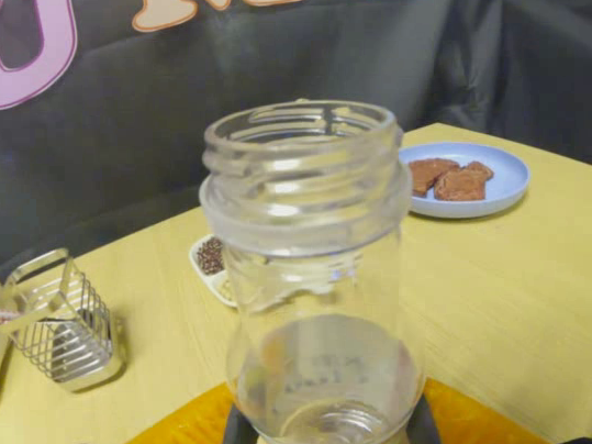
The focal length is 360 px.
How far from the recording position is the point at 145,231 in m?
0.420

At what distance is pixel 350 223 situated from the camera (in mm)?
67

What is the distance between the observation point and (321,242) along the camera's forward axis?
6.7cm

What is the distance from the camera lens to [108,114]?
1.607 ft

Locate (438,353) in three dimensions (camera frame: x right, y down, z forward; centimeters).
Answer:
(9.3, 10.0, 21.0)

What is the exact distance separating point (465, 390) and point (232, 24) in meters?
0.631

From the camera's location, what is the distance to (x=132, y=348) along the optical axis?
0.254 m

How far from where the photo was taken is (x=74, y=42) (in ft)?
1.354

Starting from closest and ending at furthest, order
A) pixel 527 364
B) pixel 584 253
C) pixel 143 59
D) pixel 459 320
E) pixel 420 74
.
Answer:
1. pixel 527 364
2. pixel 459 320
3. pixel 584 253
4. pixel 143 59
5. pixel 420 74

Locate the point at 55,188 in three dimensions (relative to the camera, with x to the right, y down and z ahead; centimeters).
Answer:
(-39.6, -6.7, 49.2)

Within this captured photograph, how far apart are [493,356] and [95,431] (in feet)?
0.935

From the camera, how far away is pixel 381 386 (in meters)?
0.092

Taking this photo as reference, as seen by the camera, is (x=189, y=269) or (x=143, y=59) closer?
(x=189, y=269)

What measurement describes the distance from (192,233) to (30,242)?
1.186 ft

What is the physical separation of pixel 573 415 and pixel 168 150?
62.2 centimetres

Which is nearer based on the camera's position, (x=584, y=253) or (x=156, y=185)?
(x=584, y=253)

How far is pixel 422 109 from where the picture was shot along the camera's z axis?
72.4 cm

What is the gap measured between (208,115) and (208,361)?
1.497ft

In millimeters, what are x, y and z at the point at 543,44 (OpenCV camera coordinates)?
(619, -551, 663)

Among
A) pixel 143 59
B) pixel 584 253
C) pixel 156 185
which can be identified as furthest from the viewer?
pixel 156 185

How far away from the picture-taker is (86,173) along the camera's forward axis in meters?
0.509

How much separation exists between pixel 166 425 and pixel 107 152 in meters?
0.532
